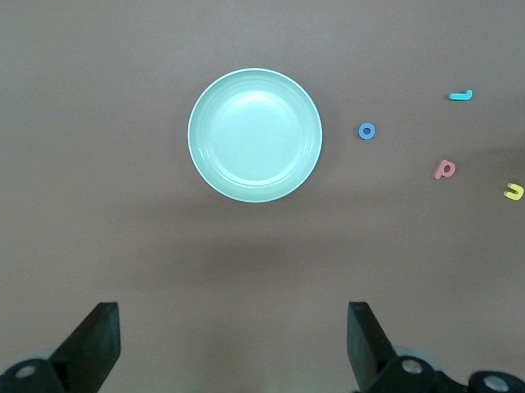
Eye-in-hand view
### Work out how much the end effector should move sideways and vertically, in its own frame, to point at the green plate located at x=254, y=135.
Aligning the claw with the green plate located at x=254, y=135 in the tool frame takes 3 mm right and 68 mm up.

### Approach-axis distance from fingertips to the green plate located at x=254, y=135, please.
About 428 mm.

